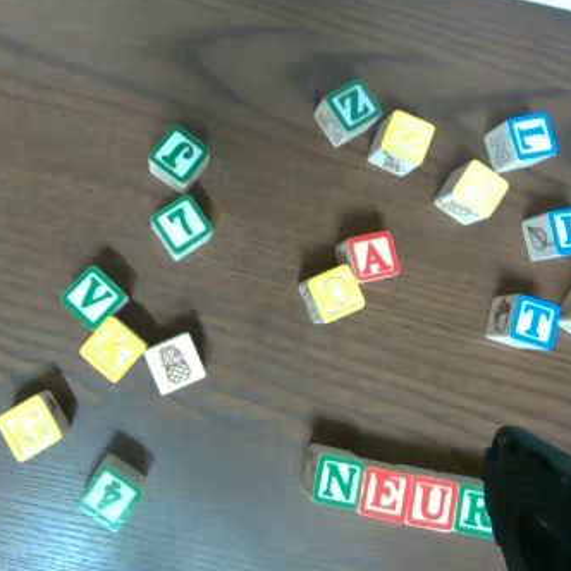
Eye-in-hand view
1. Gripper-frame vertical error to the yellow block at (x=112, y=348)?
The gripper's vertical error to the yellow block at (x=112, y=348), expressed in its own frame, is 12.6 cm down.
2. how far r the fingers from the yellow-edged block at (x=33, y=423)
26.9 cm in a straight line.
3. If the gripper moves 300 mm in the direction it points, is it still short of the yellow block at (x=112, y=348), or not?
No.
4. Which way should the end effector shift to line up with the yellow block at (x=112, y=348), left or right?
From what I can see, left.
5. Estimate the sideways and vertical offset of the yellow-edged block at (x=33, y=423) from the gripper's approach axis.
It's 10.4 cm left and 16.3 cm down in the gripper's frame.
